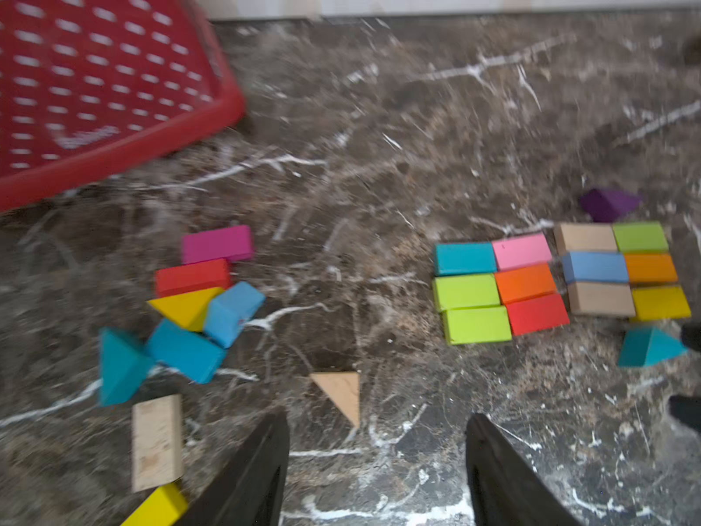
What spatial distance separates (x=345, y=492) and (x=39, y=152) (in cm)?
37.9

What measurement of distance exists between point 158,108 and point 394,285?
272mm

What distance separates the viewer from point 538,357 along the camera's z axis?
27.6 centimetres

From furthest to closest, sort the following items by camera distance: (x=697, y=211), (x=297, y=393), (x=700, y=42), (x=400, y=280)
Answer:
(x=700, y=42) > (x=697, y=211) > (x=400, y=280) > (x=297, y=393)

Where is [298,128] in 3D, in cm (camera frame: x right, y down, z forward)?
(-6.0, -14.8, 35.1)

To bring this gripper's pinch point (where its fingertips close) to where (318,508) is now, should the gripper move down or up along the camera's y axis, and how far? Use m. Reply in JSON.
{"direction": "down", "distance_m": 0.138}

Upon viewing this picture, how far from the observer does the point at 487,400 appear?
265 millimetres

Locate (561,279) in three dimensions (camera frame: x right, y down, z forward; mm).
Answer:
(229, 17, 299)

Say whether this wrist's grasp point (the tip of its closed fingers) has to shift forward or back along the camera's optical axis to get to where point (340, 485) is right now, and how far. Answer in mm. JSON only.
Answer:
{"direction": "forward", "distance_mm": 153}

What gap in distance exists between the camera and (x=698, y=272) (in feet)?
0.99

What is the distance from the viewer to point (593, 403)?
10.39 inches

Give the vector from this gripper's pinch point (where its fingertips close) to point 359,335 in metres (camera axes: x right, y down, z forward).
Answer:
(0.001, 0.015, 0.188)

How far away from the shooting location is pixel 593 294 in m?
0.28

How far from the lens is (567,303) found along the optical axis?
0.955 feet

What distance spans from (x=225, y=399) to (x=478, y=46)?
50.6 cm

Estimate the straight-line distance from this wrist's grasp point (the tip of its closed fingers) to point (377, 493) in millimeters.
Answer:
201

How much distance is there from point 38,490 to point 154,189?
0.26 m

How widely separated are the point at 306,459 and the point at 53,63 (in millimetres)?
343

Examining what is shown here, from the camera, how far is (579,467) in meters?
0.25

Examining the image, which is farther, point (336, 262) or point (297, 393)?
point (336, 262)

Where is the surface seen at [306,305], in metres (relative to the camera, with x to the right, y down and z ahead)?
(-0.041, 0.039, 0.291)

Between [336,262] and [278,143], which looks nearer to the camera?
[336,262]

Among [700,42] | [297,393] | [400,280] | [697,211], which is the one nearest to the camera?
[297,393]

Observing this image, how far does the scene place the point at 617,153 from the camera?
0.35 meters

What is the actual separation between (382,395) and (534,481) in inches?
8.48

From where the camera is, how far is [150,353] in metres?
0.27
